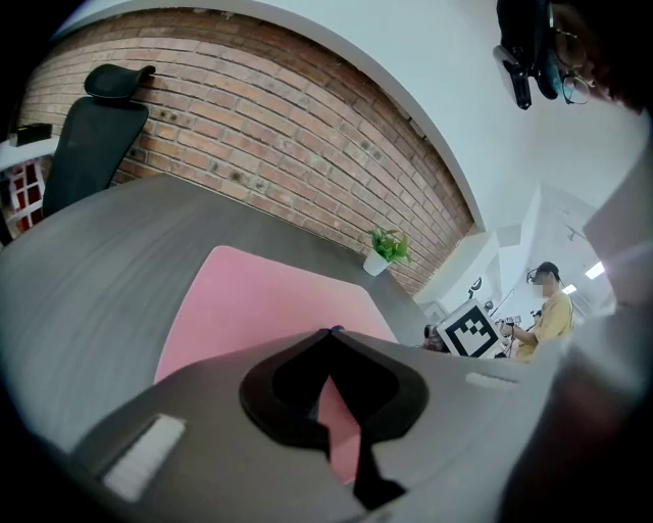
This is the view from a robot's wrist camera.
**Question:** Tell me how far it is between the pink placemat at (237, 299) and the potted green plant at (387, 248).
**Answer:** About 23 inches.

